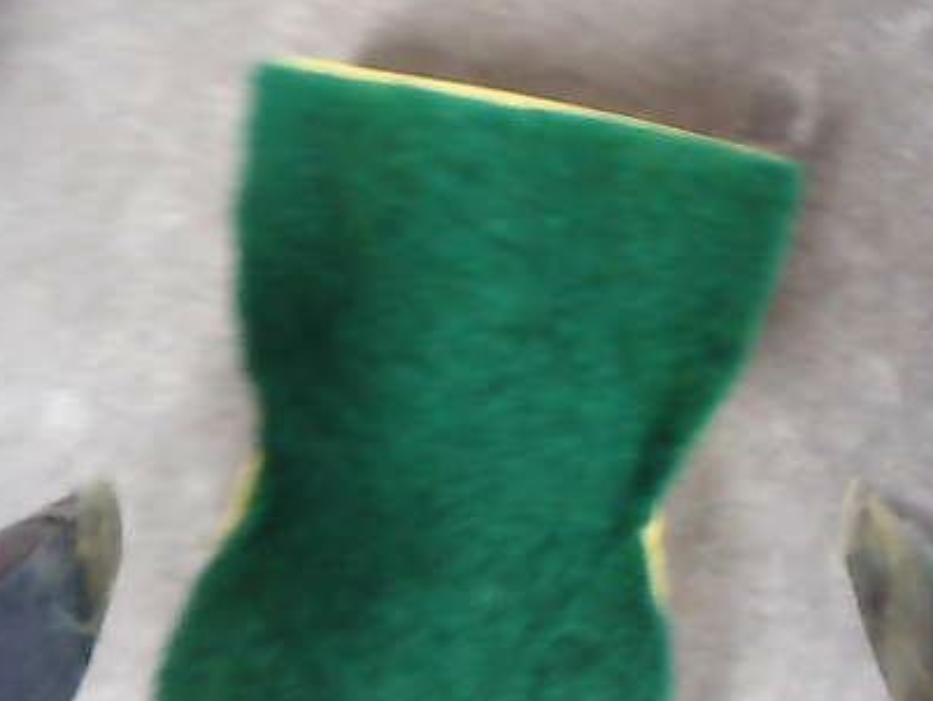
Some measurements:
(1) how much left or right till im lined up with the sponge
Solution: Right: 0.2 cm.
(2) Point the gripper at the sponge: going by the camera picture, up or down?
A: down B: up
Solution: B: up
